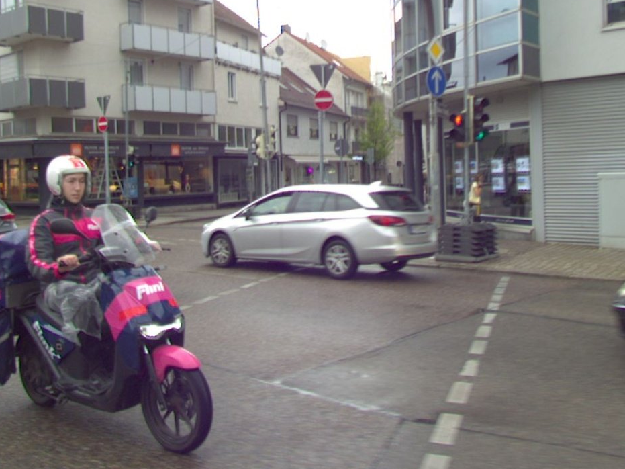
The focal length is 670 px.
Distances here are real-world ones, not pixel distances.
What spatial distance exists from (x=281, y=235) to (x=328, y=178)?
131ft

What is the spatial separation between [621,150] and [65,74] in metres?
23.0

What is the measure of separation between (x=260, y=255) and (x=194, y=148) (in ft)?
73.1

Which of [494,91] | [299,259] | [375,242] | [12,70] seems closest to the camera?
[375,242]

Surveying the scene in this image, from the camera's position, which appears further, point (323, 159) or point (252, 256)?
point (323, 159)

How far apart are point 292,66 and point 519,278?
4665cm

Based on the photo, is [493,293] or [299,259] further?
[299,259]

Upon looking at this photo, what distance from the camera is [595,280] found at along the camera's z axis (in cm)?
1063

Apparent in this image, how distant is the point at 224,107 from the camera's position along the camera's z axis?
35.9m

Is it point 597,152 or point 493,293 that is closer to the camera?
point 493,293

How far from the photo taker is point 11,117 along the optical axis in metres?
29.1

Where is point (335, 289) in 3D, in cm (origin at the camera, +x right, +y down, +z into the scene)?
(33, 78, 1010)

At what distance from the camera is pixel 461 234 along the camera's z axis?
35.3 ft

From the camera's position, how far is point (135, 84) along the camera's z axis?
103 ft

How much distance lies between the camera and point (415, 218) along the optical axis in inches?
388

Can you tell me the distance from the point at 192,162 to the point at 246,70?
6286 mm

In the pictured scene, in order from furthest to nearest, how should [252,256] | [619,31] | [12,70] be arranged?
[12,70]
[619,31]
[252,256]

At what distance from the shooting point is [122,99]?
3042 cm

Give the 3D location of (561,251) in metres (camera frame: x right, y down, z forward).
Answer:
(5.02, 0.31, 13.75)

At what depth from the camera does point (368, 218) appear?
1027 cm

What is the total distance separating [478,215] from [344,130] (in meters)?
41.8

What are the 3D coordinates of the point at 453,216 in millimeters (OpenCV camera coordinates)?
(2158, -274, 10351)

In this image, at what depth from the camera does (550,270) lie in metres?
11.8
